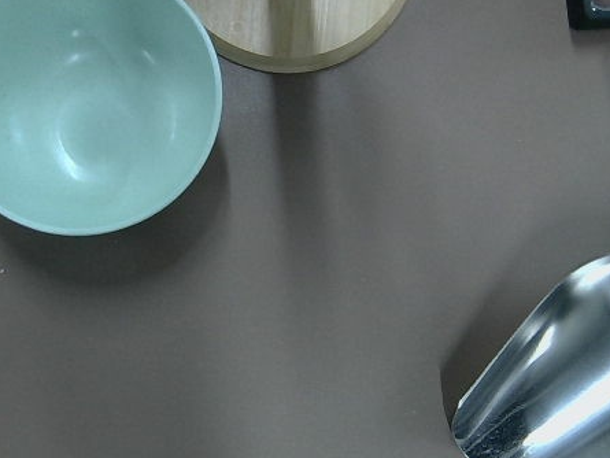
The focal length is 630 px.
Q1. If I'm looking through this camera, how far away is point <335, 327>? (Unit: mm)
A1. 351 mm

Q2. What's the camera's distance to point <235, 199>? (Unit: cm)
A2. 35.5 cm

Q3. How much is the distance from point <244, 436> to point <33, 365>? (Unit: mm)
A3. 122 mm

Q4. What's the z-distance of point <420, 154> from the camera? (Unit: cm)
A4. 36.5 cm

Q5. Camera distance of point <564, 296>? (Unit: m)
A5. 0.329 m

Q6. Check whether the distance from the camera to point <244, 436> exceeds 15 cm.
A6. yes

